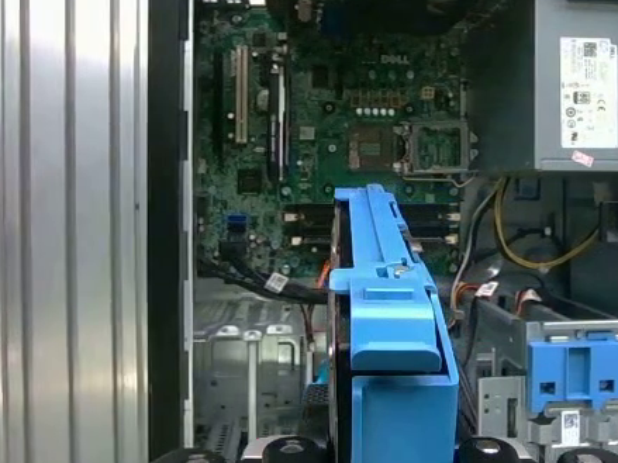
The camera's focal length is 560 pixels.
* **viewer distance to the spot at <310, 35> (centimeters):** 50
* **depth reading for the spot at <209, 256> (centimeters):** 50
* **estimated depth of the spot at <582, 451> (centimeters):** 11
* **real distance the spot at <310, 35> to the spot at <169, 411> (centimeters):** 34
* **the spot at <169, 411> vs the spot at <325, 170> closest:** spot at <169, 411>
